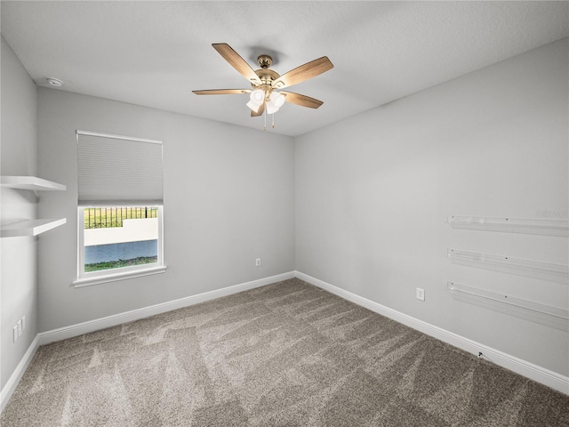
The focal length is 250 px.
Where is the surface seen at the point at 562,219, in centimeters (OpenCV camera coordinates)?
(205, 4, 181)

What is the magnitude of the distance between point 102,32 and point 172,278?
2.60 meters

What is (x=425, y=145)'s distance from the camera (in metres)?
2.60

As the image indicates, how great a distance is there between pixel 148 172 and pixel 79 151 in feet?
2.21

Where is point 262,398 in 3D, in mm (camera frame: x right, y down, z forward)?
(-158, 1346, 1781)

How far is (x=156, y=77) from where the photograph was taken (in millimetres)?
2301

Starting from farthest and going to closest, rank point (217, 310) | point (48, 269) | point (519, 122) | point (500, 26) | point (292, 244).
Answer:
point (292, 244) → point (217, 310) → point (48, 269) → point (519, 122) → point (500, 26)

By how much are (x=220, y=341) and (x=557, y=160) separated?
3.25 m

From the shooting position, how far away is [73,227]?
2.59 m

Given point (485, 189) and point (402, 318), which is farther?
point (402, 318)

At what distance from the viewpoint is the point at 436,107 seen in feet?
8.16

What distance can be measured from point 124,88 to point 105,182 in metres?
1.04

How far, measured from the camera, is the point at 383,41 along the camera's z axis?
1.80 m

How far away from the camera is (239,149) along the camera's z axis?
3719 millimetres

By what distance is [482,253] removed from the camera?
222 centimetres

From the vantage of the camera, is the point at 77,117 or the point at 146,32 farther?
the point at 77,117

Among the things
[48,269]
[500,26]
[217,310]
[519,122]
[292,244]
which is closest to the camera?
[500,26]

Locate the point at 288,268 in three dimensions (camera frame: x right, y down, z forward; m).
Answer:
(0.07, 0.97, 4.37)

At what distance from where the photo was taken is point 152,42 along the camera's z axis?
5.92 feet

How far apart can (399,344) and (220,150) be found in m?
3.22

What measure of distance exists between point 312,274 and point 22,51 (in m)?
4.03

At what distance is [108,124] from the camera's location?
2752mm

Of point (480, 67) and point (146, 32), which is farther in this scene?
point (480, 67)
